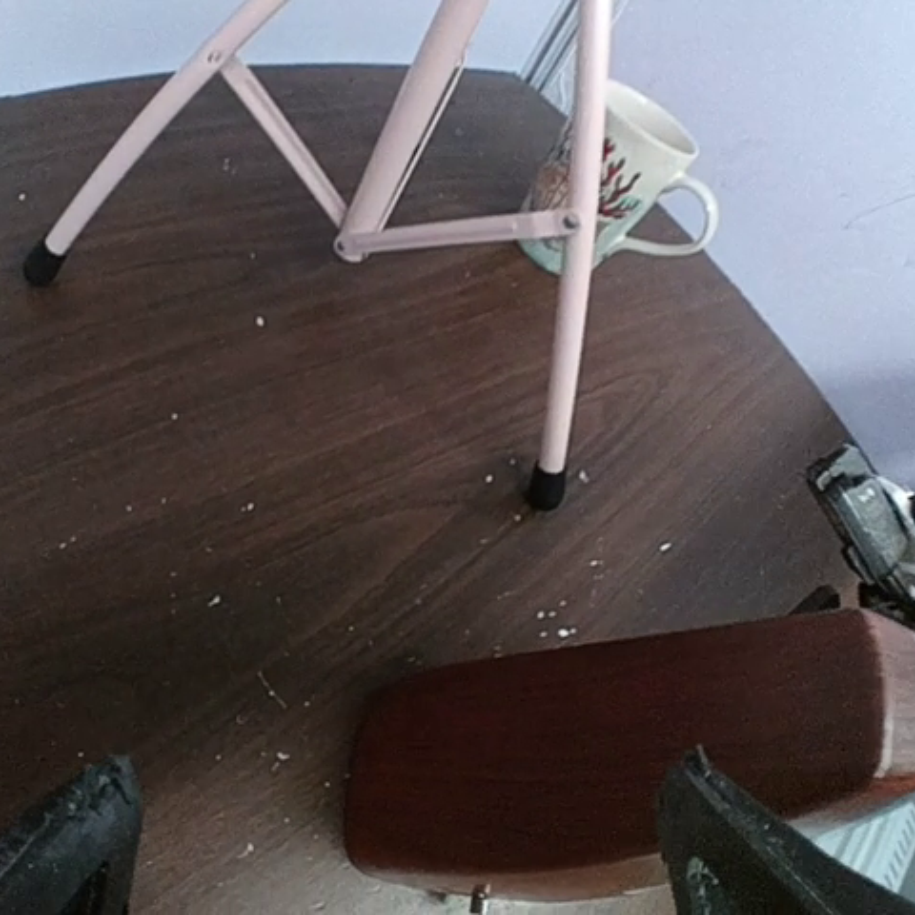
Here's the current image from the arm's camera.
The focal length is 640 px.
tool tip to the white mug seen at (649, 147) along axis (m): 0.35
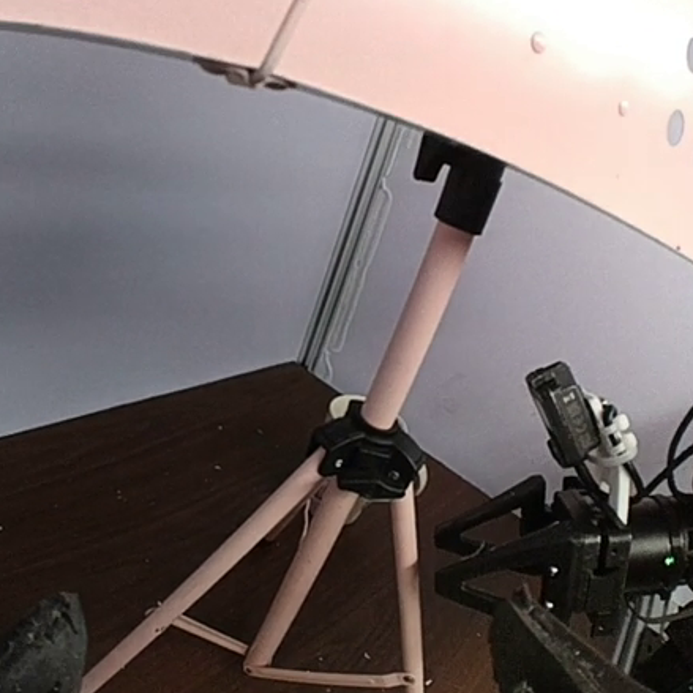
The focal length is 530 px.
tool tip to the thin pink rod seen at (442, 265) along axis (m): 0.17
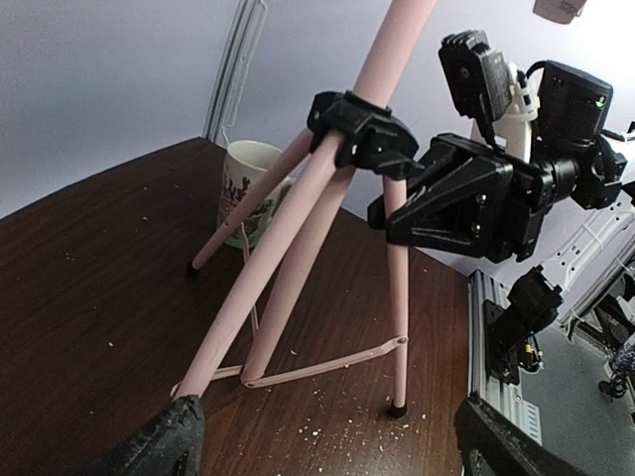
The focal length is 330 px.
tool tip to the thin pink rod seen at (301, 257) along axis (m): 0.12
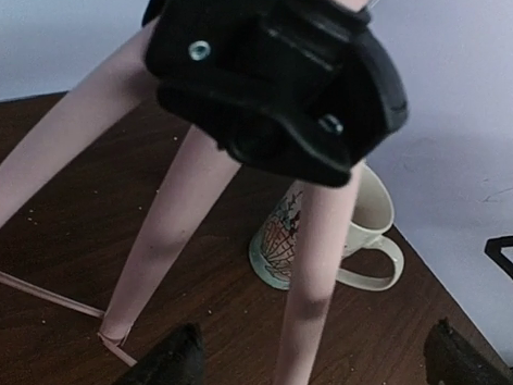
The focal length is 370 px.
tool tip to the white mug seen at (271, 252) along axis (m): 0.21
